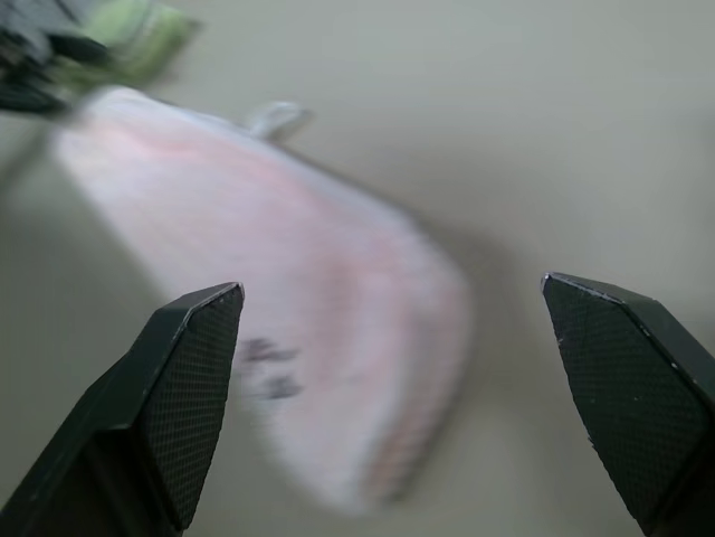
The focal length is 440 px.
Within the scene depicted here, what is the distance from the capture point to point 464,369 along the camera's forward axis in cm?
15.6

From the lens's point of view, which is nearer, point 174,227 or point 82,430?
point 82,430

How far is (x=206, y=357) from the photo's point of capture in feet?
0.258

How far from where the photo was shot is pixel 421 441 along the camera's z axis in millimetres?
149

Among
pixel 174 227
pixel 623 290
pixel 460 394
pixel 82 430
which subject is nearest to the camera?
pixel 82 430

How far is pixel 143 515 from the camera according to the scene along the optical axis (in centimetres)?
6.2

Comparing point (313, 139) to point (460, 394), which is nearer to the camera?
point (460, 394)

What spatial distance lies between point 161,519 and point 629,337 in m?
0.078

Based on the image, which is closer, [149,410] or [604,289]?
[149,410]

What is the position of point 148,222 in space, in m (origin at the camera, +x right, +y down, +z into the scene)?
(-0.143, -0.031, 0.307)

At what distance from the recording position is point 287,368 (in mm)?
185

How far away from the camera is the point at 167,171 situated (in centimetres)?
32.6

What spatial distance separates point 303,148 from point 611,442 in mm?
250

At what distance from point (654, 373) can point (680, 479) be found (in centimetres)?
1.4

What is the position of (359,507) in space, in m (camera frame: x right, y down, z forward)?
(0.002, 0.079, 0.144)

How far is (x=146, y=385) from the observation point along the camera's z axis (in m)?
0.060

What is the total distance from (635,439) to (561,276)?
1.43 inches

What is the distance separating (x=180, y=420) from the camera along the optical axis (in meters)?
0.067

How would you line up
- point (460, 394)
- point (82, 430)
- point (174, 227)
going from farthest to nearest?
1. point (174, 227)
2. point (460, 394)
3. point (82, 430)

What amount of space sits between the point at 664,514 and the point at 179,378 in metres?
0.074

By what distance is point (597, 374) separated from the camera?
0.080 meters

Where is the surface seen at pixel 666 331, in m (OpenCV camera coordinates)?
(0.048, 0.010, 0.067)
